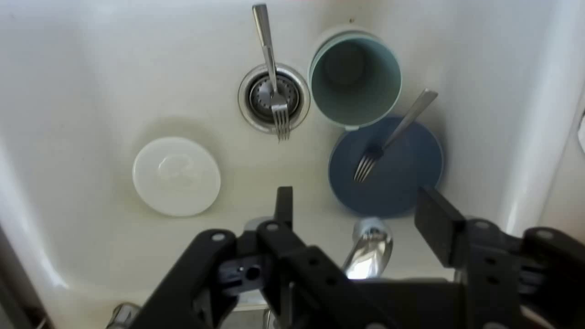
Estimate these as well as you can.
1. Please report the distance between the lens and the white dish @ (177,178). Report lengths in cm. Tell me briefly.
About 54 cm from the camera.
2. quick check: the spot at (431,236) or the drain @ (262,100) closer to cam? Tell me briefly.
The spot at (431,236) is the nearer one.
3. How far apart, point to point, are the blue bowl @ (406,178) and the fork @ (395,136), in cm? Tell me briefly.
~8 cm
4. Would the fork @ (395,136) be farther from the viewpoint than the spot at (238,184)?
No.
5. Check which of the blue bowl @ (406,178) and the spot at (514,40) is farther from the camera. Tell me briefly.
It's the blue bowl @ (406,178).
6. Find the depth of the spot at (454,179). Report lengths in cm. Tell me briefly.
Looks like 47 cm.
